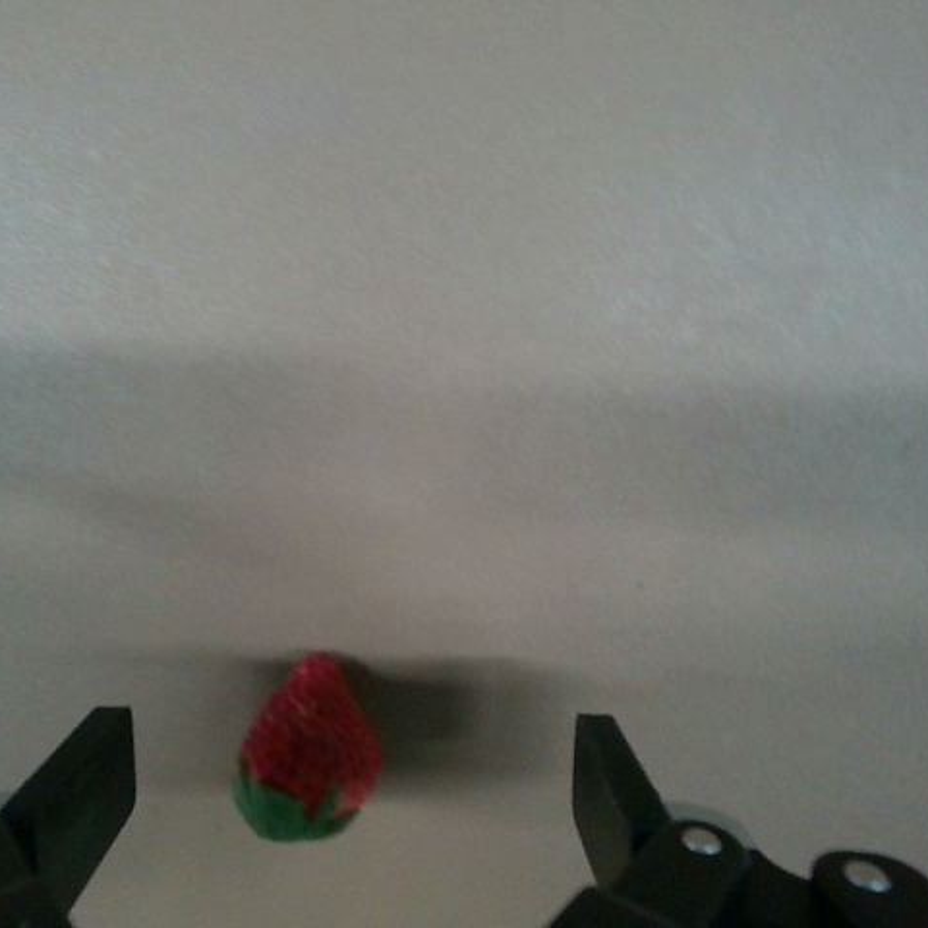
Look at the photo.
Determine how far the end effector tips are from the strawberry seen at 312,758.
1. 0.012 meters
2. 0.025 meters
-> 1
